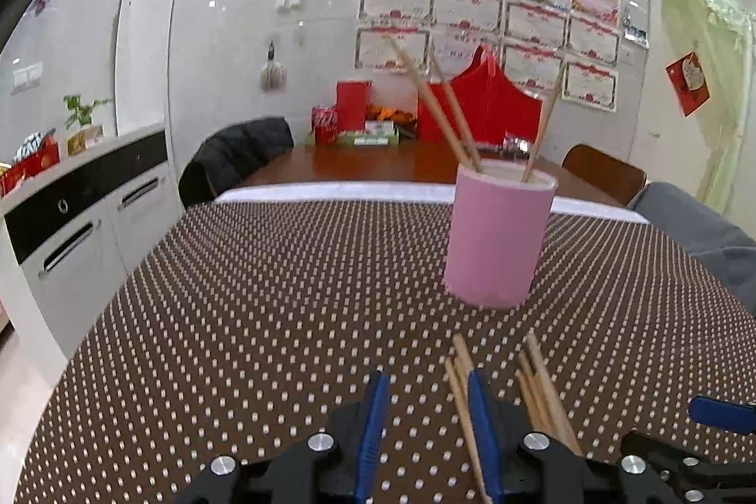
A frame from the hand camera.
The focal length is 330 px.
Prompt: Could you tell me whether the tall pink cylindrical holder would fit into a gap 10 centimetres wide? (Y/N)
Response: Y

Prompt: Seen from the camera, which is farther off, the tall pink cylindrical holder or the grey-blue cloth at (692, 221)?
Response: The grey-blue cloth

